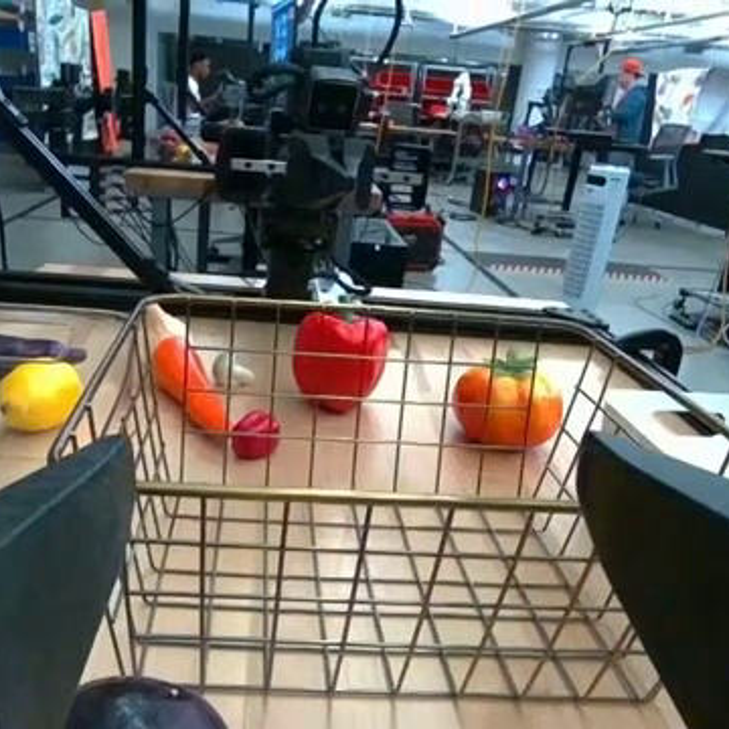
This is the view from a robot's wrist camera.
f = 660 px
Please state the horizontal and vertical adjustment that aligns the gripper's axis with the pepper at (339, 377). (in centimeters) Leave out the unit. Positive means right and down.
[2.9, 14.1]
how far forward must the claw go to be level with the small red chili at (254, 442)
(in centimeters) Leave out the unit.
32.5
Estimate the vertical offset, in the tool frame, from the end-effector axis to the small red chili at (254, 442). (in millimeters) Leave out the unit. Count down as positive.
160
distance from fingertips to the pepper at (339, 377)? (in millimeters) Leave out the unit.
428
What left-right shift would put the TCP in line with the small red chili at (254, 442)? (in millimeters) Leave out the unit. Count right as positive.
-36
